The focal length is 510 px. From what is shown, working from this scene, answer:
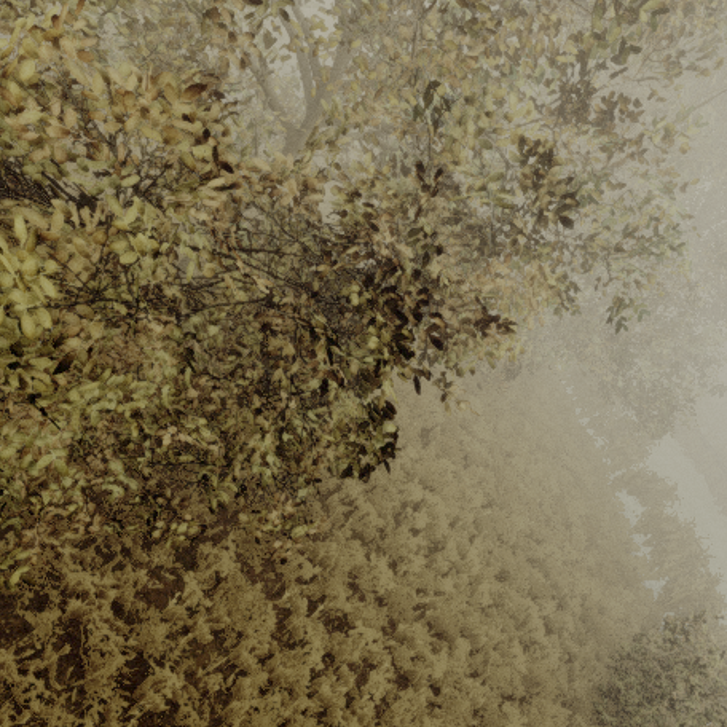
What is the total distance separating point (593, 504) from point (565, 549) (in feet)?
11.1

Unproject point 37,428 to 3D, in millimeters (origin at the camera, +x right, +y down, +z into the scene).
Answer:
(-1825, 359, 3124)

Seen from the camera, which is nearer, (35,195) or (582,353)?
(35,195)

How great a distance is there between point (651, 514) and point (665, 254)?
17.3m

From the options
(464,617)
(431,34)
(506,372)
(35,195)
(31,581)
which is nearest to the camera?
(35,195)

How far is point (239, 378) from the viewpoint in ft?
19.3

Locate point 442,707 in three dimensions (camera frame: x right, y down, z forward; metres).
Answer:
(1.33, 5.59, 8.40)

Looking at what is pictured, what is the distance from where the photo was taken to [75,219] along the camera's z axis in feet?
7.53

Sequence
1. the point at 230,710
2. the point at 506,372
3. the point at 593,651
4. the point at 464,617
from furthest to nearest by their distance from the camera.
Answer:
1. the point at 506,372
2. the point at 593,651
3. the point at 464,617
4. the point at 230,710

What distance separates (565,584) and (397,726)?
6.93 m

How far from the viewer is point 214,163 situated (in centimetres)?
293

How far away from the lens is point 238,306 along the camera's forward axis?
15.2ft

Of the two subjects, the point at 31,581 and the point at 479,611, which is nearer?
the point at 31,581

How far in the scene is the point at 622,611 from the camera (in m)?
13.2

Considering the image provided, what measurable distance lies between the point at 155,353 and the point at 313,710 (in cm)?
557

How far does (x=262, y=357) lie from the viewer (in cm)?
604

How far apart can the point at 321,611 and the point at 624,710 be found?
23.5ft

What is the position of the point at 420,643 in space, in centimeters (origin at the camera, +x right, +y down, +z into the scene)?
(97, 457, 846)

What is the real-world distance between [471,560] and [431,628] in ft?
6.59

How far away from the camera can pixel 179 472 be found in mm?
7870

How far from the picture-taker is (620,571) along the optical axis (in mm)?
15232

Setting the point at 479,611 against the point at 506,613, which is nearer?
the point at 479,611

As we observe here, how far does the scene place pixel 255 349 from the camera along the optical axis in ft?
18.8
